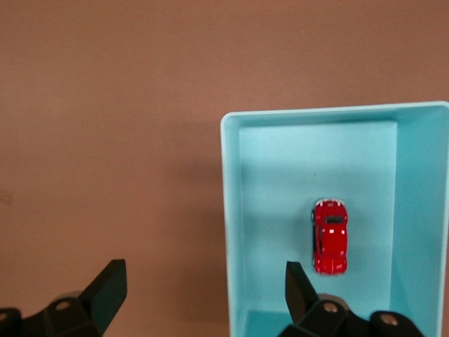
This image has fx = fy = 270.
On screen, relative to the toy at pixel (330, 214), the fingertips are lower.
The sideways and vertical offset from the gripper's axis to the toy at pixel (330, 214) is 15.3 centimeters right and 2.4 centimeters down.
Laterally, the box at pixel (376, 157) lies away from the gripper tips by 22.4 centimeters right.
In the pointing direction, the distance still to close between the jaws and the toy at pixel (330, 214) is 19.9 centimeters.
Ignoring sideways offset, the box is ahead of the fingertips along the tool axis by 22.1 centimeters.
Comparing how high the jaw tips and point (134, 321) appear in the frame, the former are higher.
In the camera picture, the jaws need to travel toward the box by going up.
